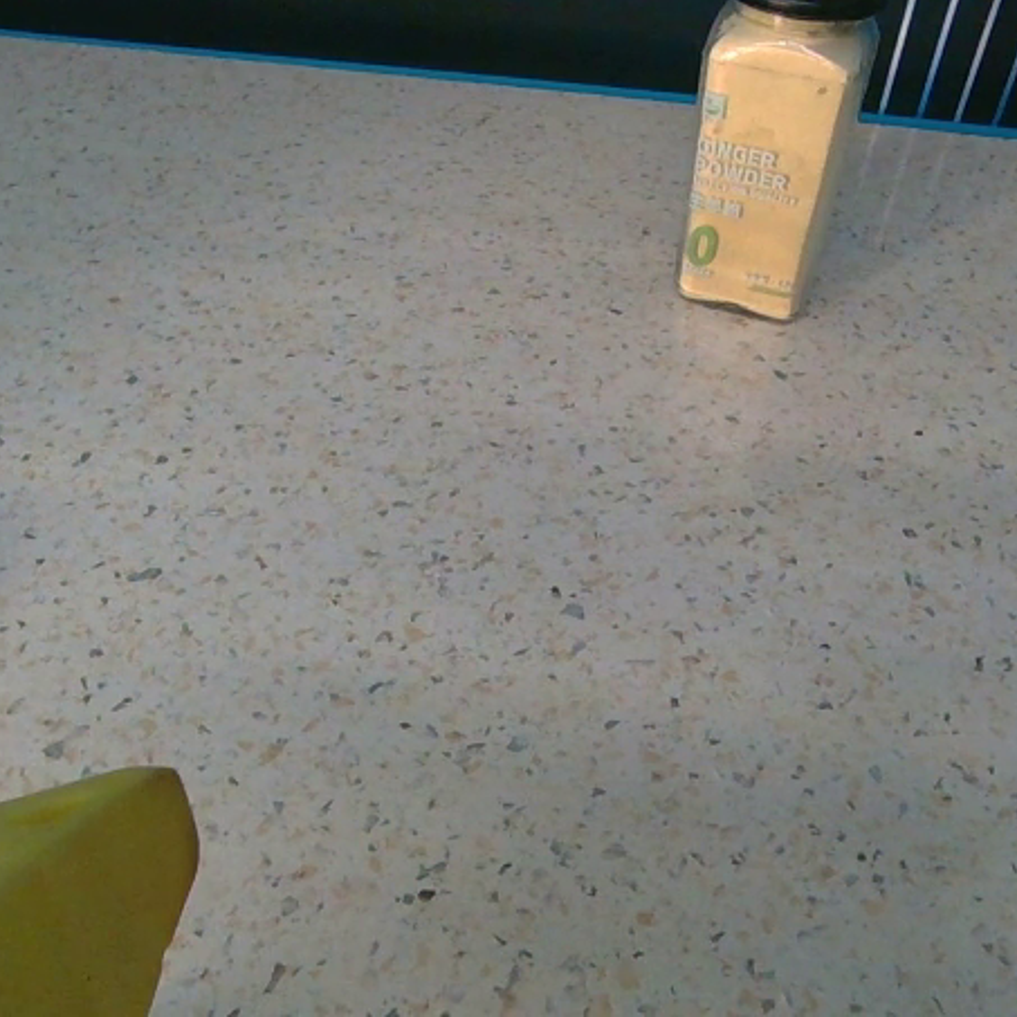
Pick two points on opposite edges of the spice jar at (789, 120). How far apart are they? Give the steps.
Real size ≈ 4.3 cm
Opposite edges: (699, 97), (849, 135)
Apparent size = √((849 - 699)² + (135 - 97)²) = 155 px
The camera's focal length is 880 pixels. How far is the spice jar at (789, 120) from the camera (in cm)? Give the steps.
Distance = focal length · real size / apparent size = 880 · 4.3 / 155 = 24.4 cm
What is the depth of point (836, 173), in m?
0.254
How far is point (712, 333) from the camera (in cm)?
28.2
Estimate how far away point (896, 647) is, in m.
0.205
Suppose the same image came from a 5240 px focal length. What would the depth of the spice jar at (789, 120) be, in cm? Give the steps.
Distance = focal length · real size / apparent size = 5240 · 4.3 / 155 = 145.4 cm
